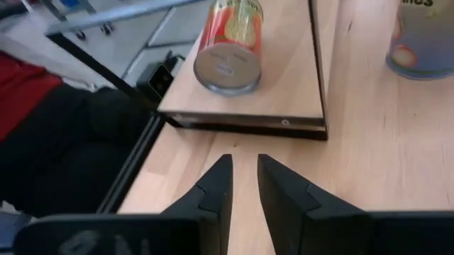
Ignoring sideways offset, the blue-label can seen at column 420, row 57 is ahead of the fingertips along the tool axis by 13.4 cm.
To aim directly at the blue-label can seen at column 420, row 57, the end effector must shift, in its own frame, up.
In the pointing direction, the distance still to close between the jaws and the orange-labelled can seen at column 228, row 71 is 15.5 cm.
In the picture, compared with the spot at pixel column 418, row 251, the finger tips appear higher.
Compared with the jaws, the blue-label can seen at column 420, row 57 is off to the right.
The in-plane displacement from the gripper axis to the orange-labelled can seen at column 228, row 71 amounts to 0.9 cm left and 2.6 cm up.
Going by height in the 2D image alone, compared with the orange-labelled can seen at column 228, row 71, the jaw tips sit lower.
